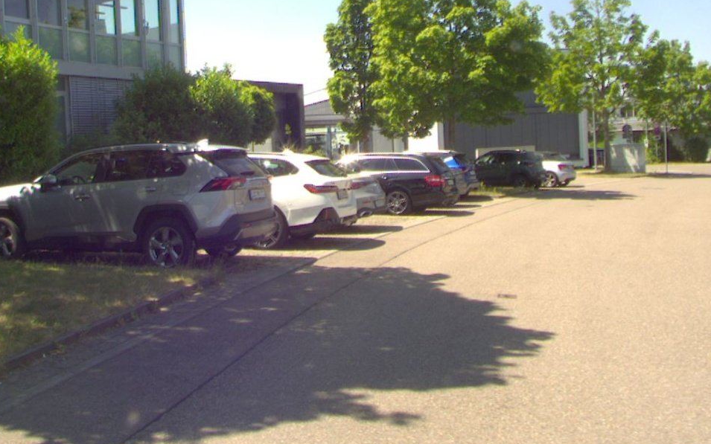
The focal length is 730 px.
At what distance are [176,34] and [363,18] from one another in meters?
7.90

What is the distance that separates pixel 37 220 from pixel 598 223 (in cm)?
1218

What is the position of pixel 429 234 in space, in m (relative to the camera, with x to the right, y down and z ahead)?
(1.34, 0.22, 14.24)

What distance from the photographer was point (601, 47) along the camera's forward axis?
126 ft

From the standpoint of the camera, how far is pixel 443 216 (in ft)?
59.3

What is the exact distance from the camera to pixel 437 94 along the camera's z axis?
25.1 metres

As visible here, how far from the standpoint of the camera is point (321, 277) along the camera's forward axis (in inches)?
364

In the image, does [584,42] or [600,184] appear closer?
[600,184]

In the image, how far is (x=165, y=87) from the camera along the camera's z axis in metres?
19.9

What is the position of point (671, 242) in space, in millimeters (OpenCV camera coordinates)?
(5282, 300, 13532)

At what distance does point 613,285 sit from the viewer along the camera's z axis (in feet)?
30.0

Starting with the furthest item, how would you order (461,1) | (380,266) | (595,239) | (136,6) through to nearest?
1. (136,6)
2. (461,1)
3. (595,239)
4. (380,266)

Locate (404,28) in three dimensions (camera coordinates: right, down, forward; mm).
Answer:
(1637, -6412, 25295)

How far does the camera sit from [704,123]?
62564mm

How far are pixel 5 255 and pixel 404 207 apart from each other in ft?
33.7

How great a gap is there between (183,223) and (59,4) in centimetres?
1443

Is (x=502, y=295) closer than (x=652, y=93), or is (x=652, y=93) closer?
(x=502, y=295)

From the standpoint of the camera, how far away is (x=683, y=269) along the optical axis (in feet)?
34.4

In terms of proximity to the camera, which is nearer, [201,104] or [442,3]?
[201,104]

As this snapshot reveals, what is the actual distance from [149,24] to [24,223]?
1671 centimetres

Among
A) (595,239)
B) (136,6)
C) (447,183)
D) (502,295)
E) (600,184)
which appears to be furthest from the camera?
(600,184)

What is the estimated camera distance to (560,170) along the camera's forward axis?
3050 centimetres

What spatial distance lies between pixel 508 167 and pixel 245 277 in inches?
841
